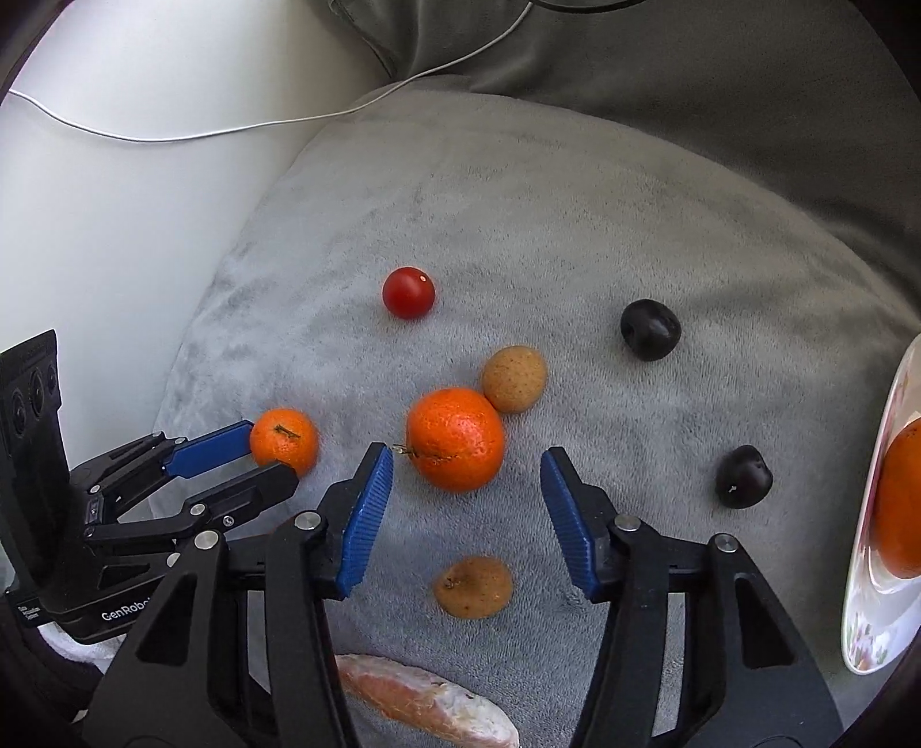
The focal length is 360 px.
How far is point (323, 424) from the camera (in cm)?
17.5
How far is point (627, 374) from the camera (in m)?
0.13
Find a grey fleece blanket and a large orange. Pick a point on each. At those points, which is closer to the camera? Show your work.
Grey fleece blanket: pixel (541, 219), depth ≈ 16.3 cm
Large orange: pixel (455, 437), depth ≈ 11.9 cm
Comparison: 11.9 < 16.3
Answer: large orange
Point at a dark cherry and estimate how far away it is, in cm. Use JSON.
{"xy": [650, 328], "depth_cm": 11.9}
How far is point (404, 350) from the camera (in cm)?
17.1
